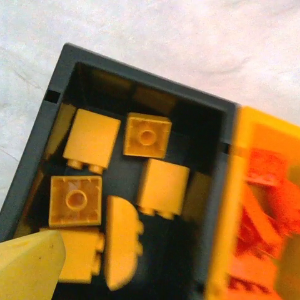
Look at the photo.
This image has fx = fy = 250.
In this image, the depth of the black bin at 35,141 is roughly 13.2 centimetres.
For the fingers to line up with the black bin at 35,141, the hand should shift 8.2 centimetres left.
